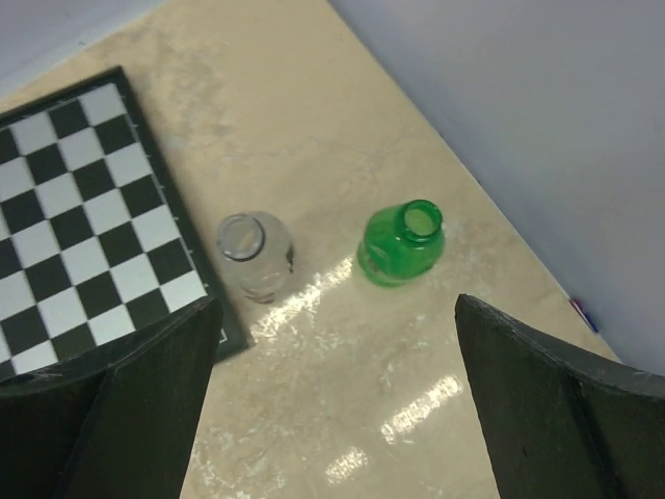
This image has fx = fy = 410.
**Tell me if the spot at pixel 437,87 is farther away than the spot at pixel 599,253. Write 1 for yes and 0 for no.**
1

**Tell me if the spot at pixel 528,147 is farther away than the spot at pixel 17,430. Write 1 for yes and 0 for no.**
1

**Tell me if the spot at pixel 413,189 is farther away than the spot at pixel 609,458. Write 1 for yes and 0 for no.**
1

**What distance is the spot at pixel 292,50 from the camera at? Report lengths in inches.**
17.5 inches.

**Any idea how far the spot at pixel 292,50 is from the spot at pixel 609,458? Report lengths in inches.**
18.5 inches.

